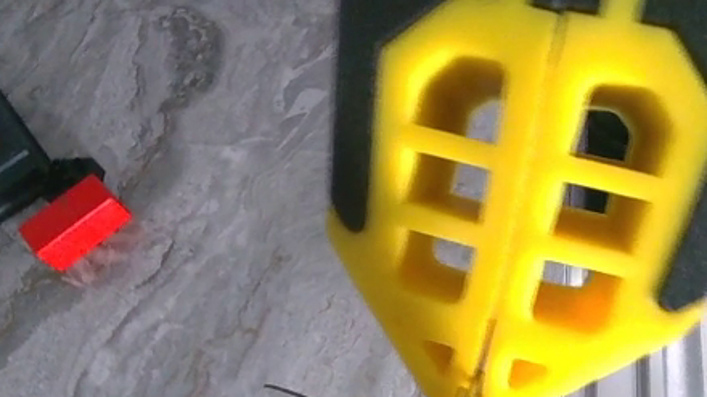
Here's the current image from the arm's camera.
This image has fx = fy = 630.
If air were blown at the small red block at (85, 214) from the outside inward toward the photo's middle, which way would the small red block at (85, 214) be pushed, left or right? Right
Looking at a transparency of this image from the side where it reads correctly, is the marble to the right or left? Left
